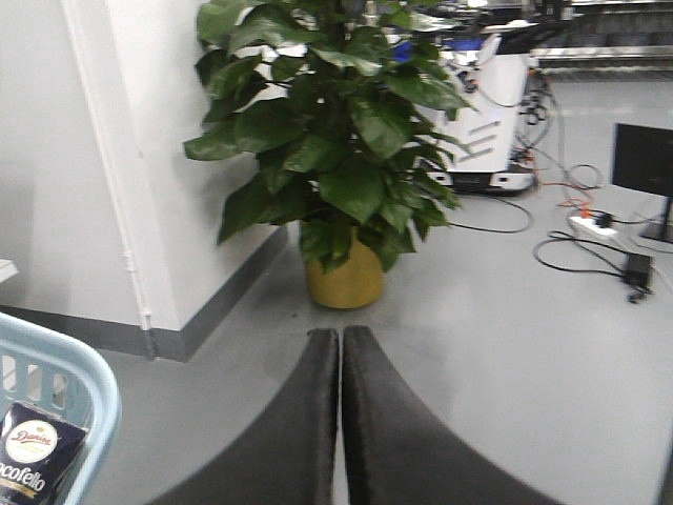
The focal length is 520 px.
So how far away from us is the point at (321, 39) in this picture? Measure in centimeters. About 137.5 cm.
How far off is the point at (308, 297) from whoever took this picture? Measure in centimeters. About 194.0 cm.
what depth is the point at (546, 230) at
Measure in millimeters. About 2372 mm.
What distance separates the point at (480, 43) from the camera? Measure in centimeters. About 263.3 cm.
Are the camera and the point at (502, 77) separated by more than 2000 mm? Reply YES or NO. YES.
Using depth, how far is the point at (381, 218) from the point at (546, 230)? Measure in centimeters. About 113.7 cm.
